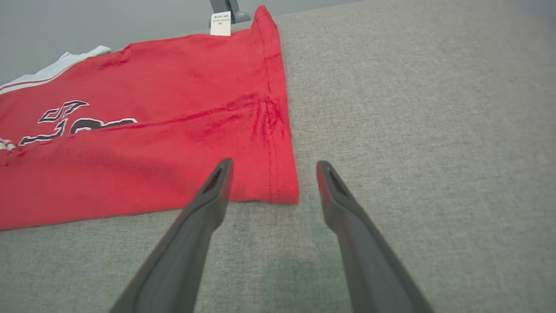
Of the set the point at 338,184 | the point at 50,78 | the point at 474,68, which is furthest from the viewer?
the point at 50,78

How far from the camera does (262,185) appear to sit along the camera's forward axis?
0.142 m

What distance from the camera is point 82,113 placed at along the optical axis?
0.219 metres

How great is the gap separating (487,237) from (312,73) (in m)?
0.174

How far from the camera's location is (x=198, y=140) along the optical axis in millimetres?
178

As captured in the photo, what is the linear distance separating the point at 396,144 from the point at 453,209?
0.174 ft

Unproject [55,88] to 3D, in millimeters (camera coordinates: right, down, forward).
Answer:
(-293, -86, 265)

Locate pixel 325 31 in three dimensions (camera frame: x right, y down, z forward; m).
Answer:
(0.053, -0.138, 0.236)

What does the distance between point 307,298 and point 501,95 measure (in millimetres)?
213

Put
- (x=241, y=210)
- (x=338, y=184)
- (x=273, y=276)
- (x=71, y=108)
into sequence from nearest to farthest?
(x=338, y=184) < (x=273, y=276) < (x=241, y=210) < (x=71, y=108)

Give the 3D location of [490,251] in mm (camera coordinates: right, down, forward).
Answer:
(122, 56, 115)

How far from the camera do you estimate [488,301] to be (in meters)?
0.105

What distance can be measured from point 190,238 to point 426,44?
0.257m

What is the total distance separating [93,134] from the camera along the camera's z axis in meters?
0.187

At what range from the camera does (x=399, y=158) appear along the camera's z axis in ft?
0.483

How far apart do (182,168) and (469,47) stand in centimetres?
28.2

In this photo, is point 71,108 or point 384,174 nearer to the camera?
point 384,174

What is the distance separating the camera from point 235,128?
176mm

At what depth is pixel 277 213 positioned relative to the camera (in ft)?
0.458

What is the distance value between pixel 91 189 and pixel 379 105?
0.239m

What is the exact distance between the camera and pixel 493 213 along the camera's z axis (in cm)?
12.4

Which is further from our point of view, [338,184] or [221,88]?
[221,88]

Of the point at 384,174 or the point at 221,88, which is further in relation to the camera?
the point at 221,88
